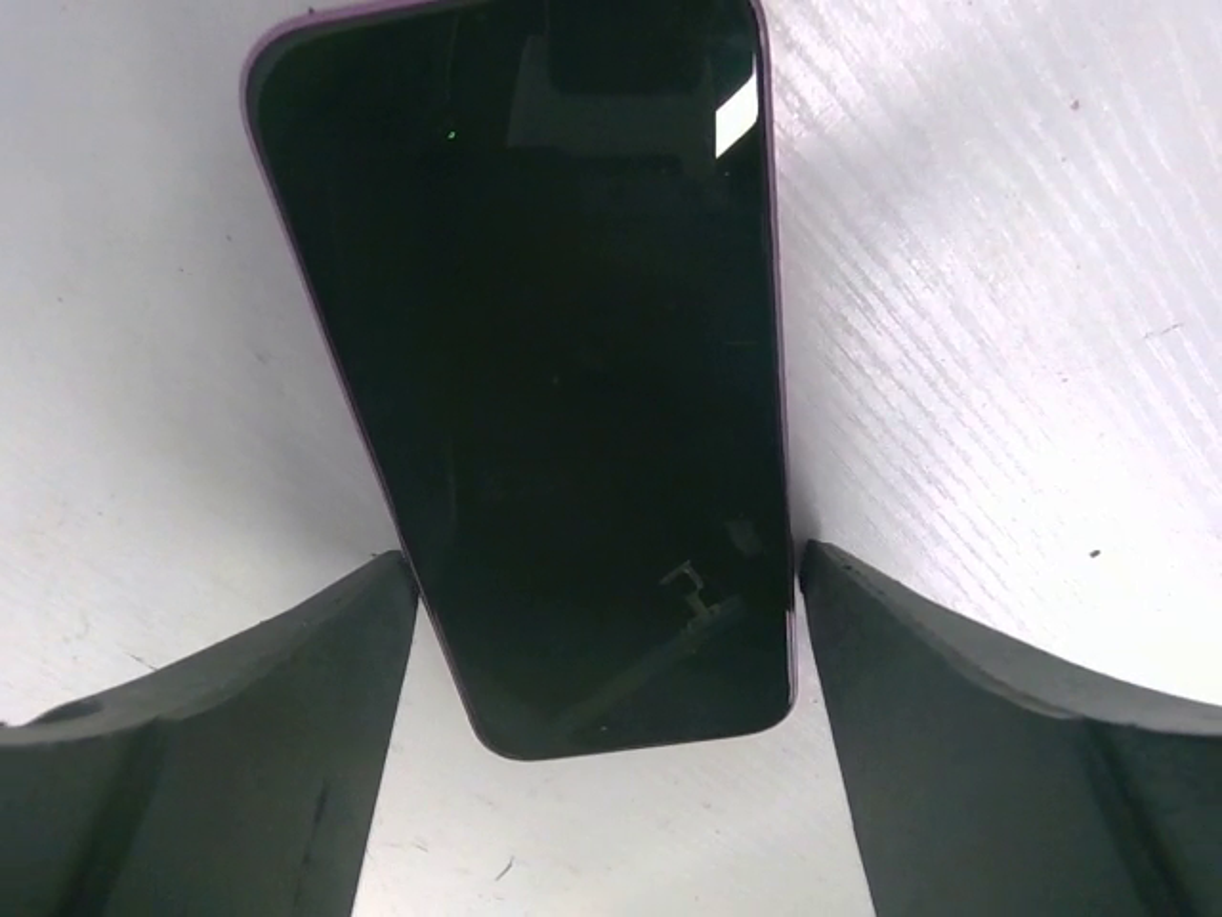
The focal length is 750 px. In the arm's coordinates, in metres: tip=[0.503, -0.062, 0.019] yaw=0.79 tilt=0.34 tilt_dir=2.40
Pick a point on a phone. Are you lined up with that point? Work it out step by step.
Phone: pixel (524, 186)
Going straight down, the gripper lands at: (606, 556)
Error right in the picture: about -0.010 m
Error up in the picture: about 0.071 m
Picture right, in the arm's axes = (cos(yaw), sin(yaw)) = (cos(0.79), sin(0.79)) = (0.704, 0.710)
Picture up, in the arm's axes = (-sin(yaw), cos(yaw)) = (-0.710, 0.704)
Move = error right * picture right + error up * picture up = -0.010 * (0.704, 0.710) + 0.071 * (-0.710, 0.704) = (-0.057, 0.043) m
New position = tip + move = (0.503, -0.062) + (-0.057, 0.043) = (0.446, -0.019) m
Length of the move = sqrt((-0.057)^2 + 0.043^2) = 0.071 m
Lined up (within 0.02 m)? 0.071 >= 0.02, so no
